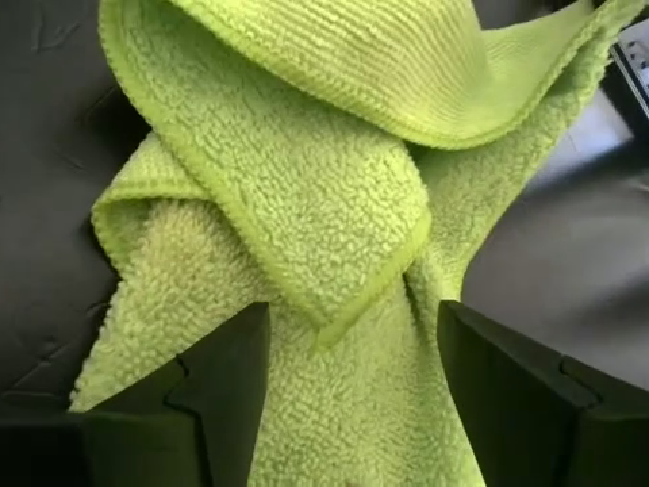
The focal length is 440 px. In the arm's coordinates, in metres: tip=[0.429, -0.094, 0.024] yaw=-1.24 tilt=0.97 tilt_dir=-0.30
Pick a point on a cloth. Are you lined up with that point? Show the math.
Cloth: at (326, 272)
Spot straight below the gripper: (346, 327)
Gap right in the image ≈ -0.011 m
Gap up in the image ≈ 0.012 m
Image right, in the arm's axes = (cos(yaw), sin(yaw)) = (cos(-1.24), sin(-1.24)) = (0.325, -0.946)
Image up, in the arm's axes = (-sin(yaw), cos(yaw)) = (0.946, 0.325)
Move = gap right * image right + gap up * image up = -0.011 * (0.325, -0.946) + 0.012 * (0.946, 0.325) = (0.008, 0.014) m
New position = tip + move = (0.429, -0.094) + (0.008, 0.014) = (0.437, -0.080) m
Distance to move = sqrt(0.008^2 + 0.014^2) = 0.016 m
Lined up (within 0.02 m)? 0.016 < 0.02, so yes
